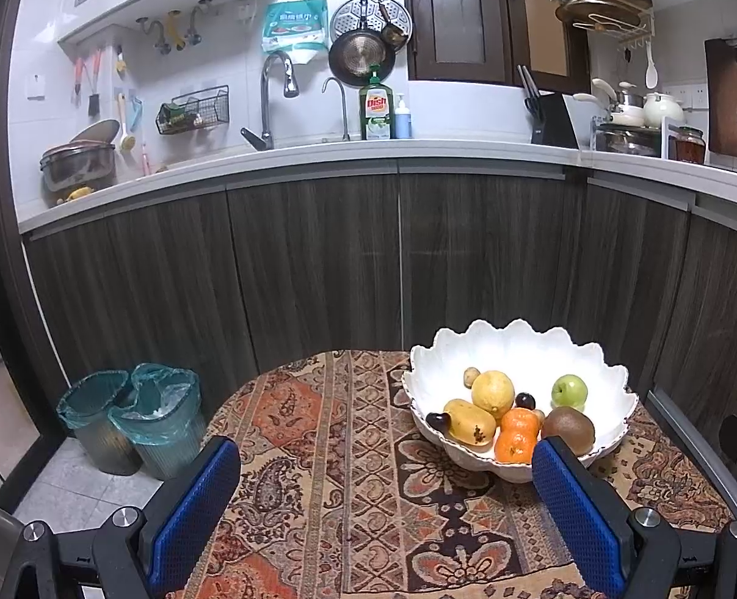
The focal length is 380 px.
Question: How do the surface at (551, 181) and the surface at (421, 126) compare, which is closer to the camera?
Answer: the surface at (551, 181)

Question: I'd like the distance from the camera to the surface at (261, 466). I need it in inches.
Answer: 14.8 in

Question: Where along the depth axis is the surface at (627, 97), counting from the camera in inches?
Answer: 38.1 in

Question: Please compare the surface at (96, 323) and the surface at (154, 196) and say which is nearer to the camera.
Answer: the surface at (154, 196)

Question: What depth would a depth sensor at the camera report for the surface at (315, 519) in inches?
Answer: 12.2 in

